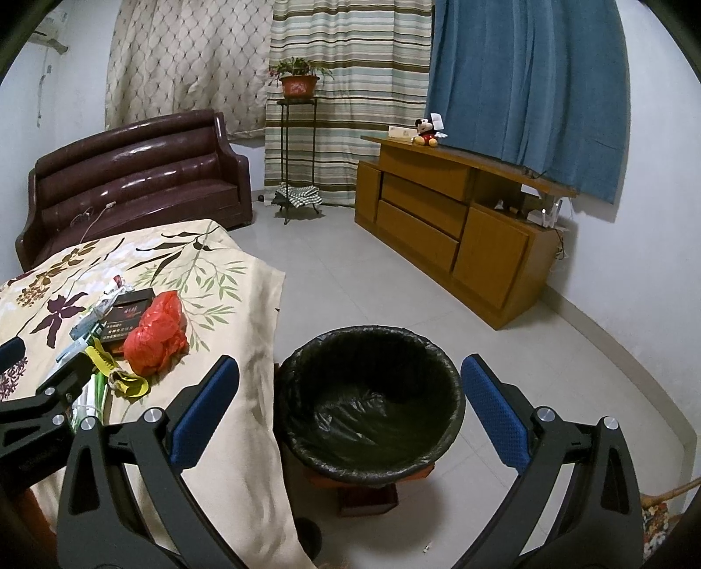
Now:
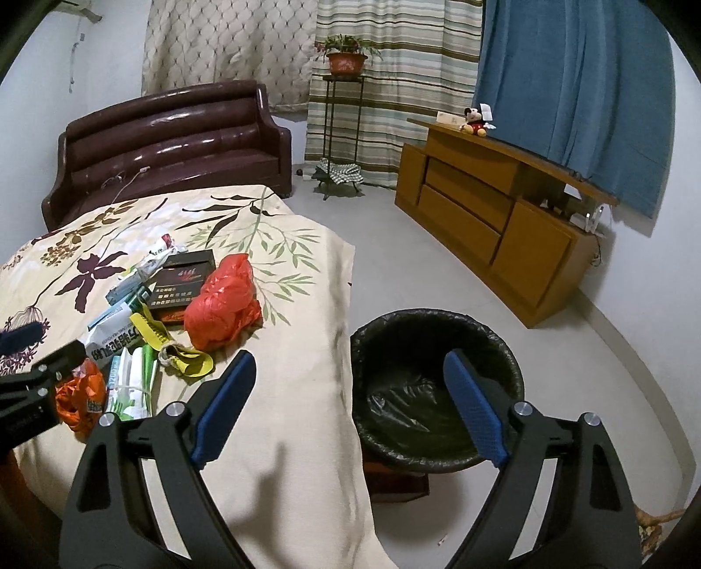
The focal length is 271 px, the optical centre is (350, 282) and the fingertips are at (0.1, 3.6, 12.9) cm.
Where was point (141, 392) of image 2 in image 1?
[94, 409]
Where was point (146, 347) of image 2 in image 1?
[98, 374]
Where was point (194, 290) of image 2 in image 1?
[134, 325]
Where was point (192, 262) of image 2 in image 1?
[135, 300]
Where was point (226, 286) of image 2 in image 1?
[154, 321]
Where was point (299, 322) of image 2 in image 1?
[217, 349]
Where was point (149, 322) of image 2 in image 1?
[100, 353]
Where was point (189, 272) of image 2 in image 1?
[133, 309]
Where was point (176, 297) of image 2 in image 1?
[121, 331]
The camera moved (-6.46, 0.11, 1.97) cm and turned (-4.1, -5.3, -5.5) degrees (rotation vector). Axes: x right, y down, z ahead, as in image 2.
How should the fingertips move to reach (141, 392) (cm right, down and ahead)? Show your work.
In image 1: (94, 409)
Lens distortion: too large to triangulate
Depth ≈ 13.0 cm
Right of the camera ≈ -14.1 cm
Down from the camera ≈ 7.4 cm
Offset = (right, down, depth) - fingertips = (-14.1, 7.4, 13.0) - (0.1, 3.6, 12.9) = (-14.2, 3.8, 0.1) cm
Between the fingers? no
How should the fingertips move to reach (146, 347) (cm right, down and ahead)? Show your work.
In image 1: (98, 374)
Lens distortion: too large to triangulate
Depth ≈ 15.9 cm
Right of the camera ≈ -15.6 cm
Down from the camera ≈ 4.9 cm
Offset = (right, down, depth) - fingertips = (-15.6, 4.9, 15.9) - (0.1, 3.6, 12.9) = (-15.7, 1.3, 3.0) cm
Between the fingers? no
